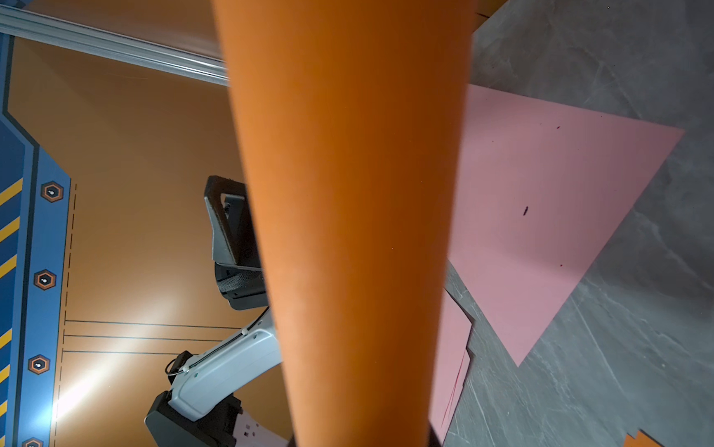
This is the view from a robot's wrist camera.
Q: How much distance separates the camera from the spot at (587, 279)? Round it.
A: 21 cm
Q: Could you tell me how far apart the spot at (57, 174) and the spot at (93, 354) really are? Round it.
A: 42 cm
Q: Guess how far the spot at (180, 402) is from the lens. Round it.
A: 37 cm
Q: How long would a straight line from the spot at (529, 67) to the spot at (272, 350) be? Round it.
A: 43 cm
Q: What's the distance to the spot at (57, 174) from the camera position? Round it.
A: 67 cm
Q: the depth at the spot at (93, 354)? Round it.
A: 72 cm
